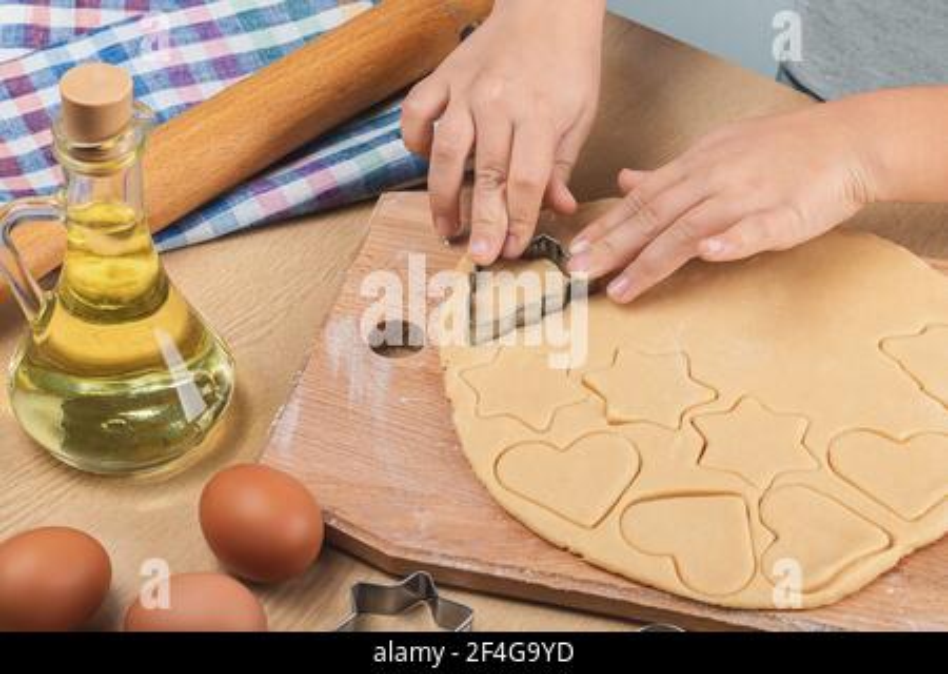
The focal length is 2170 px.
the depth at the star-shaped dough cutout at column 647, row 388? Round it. Around 39 in.
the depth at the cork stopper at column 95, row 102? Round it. Around 34 in.
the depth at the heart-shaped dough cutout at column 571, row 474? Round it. Around 38 in.
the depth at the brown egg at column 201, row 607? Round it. Around 34 in.
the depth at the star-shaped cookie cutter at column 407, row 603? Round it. Around 37 in.
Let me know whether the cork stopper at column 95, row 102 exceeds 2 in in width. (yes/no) No.
